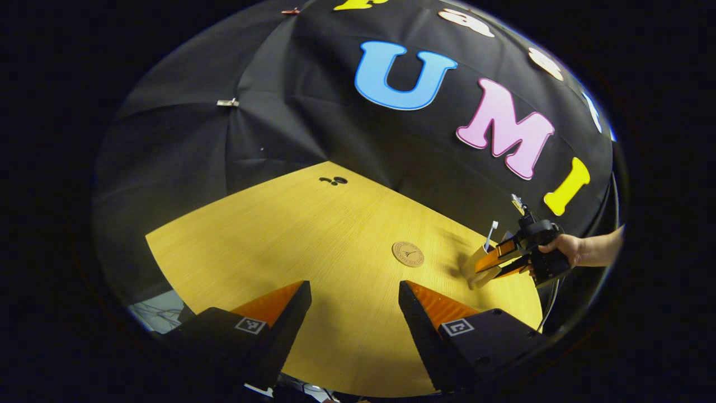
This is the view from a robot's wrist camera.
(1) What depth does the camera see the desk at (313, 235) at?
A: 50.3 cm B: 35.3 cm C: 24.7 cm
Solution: B
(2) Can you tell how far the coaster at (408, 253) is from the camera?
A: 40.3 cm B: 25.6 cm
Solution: A
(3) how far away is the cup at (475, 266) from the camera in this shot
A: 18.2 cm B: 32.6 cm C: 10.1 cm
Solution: B
